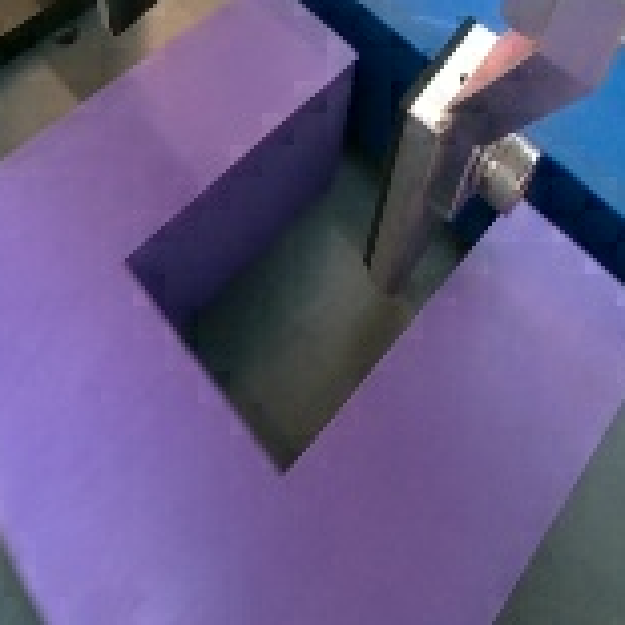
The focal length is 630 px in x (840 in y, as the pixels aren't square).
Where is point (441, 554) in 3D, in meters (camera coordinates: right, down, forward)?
(0.018, 0.026, 0.095)

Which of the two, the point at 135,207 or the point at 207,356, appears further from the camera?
the point at 207,356

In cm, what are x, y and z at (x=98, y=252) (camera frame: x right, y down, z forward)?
(-3.8, -0.8, 10.8)

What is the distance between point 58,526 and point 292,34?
92 millimetres

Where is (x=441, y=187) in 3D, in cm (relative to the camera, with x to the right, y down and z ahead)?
(2.5, -1.8, 12.6)

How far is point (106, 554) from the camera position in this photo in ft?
0.286

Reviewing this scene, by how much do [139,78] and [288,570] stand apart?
8.1 cm

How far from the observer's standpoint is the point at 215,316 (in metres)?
0.141

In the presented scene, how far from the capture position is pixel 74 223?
0.109 metres

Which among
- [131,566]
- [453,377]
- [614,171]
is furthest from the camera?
[614,171]

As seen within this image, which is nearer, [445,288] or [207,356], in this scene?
[445,288]

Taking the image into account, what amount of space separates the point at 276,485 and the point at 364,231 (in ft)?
0.238

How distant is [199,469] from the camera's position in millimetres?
94

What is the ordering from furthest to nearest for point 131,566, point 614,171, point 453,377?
point 614,171 → point 453,377 → point 131,566

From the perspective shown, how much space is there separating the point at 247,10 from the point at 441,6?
0.046m

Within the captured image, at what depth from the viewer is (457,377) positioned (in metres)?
0.108

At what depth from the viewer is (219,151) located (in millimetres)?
121

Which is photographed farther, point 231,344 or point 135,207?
point 231,344

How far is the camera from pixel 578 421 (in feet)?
0.354

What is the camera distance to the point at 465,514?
98 mm

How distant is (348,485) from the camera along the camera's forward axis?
97mm

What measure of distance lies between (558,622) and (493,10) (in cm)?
9.9

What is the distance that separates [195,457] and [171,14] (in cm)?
12.4
